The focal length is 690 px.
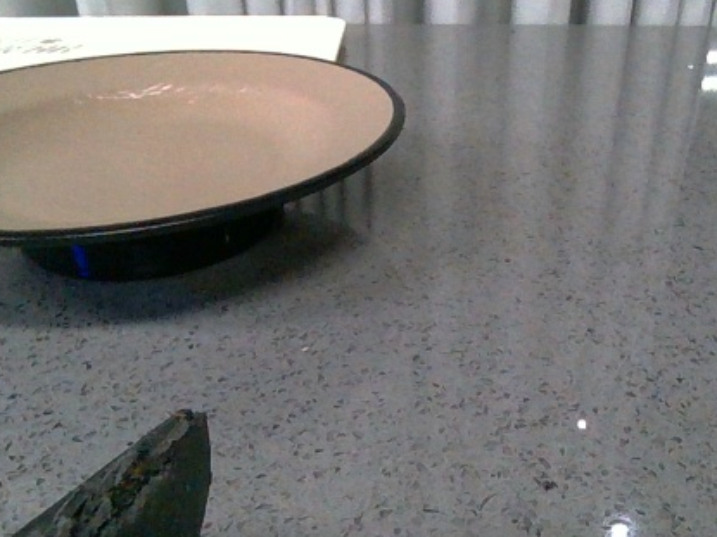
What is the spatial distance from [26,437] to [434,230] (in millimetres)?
174

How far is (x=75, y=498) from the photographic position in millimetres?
80

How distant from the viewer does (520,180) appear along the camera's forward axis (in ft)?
1.139

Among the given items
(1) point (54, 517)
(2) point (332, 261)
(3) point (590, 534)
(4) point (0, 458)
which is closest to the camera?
(1) point (54, 517)

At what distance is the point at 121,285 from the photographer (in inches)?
10.60

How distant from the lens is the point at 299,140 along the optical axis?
32.3 cm

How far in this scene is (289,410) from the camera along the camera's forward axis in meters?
0.203

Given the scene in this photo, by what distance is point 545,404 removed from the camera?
20.0 cm

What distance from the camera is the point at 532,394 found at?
0.204 meters

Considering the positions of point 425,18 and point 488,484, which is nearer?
point 488,484

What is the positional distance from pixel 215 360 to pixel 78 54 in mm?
457

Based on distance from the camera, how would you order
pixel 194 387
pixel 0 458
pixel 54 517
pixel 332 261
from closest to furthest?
pixel 54 517, pixel 0 458, pixel 194 387, pixel 332 261

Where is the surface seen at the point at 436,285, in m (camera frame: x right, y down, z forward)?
(0.030, 0.007, 0.261)

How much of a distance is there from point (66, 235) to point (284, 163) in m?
0.115

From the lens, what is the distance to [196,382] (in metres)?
0.216

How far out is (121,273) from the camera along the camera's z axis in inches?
10.76

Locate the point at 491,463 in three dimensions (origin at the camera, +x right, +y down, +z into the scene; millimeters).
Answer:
(36, 52, 180)

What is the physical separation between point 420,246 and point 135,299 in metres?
0.113

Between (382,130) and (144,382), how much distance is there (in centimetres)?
13.1

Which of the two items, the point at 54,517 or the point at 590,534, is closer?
the point at 54,517

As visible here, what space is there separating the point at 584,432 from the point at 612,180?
192 mm

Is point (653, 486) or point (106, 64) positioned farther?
point (106, 64)

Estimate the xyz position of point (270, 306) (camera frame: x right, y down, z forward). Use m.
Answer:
(-0.031, 0.014, 0.252)
